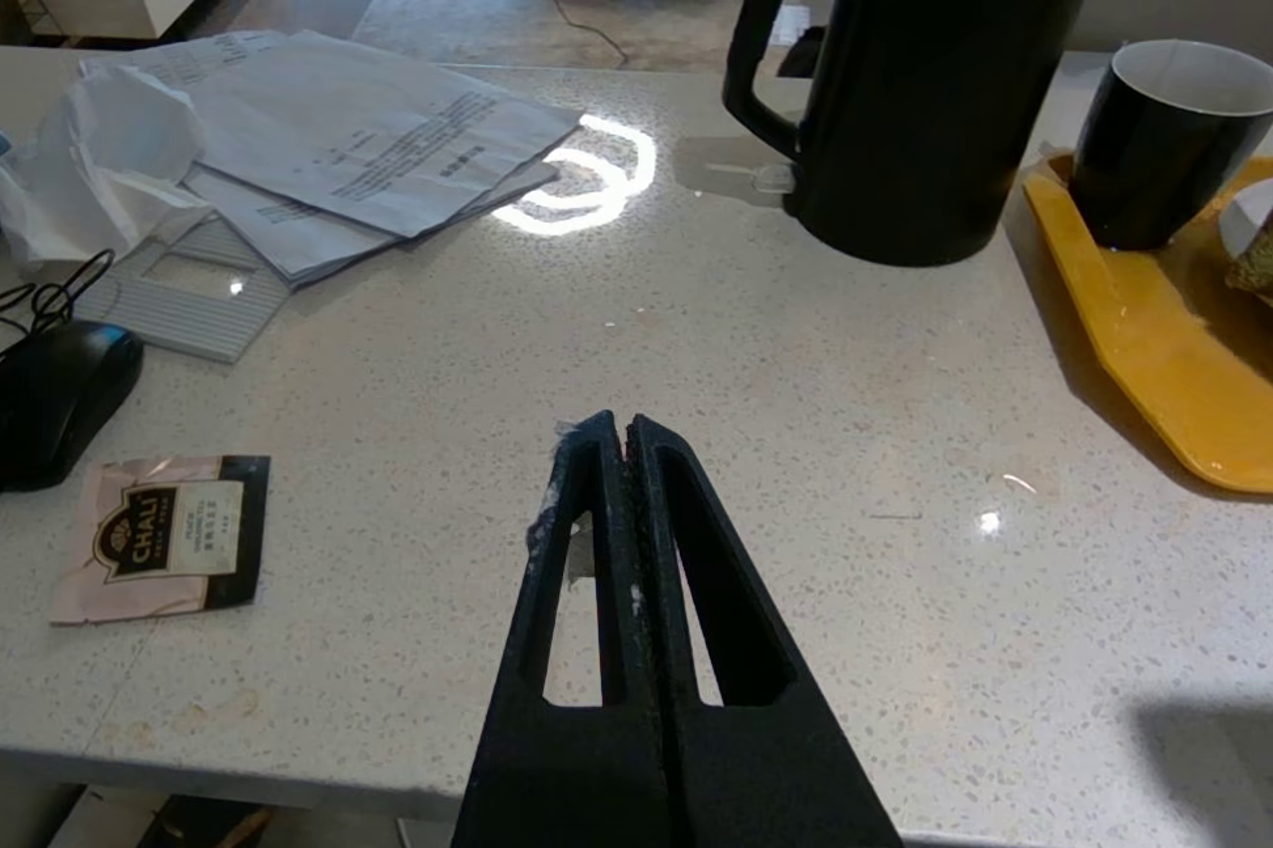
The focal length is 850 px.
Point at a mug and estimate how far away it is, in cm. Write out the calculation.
Pixel: (1191, 96)
Edges: (1097, 93), (1225, 183)
Apparent size = sqrt((1225 - 1097)^2 + (183 - 93)^2) = 156 px
Physical size ≈ 9.2 cm
Depth = focal length * physical size / apparent size = 850 * 9.2 / 156 = 50.1 cm
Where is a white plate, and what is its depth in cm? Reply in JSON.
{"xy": [1243, 230], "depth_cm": 50.7}
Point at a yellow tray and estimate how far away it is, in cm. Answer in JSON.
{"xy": [1255, 397], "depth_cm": 45.5}
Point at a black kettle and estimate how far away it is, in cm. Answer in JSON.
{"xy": [935, 70], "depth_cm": 45.0}
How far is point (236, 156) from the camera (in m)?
0.606
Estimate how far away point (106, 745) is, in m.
0.349
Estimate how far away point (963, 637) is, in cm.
37.3
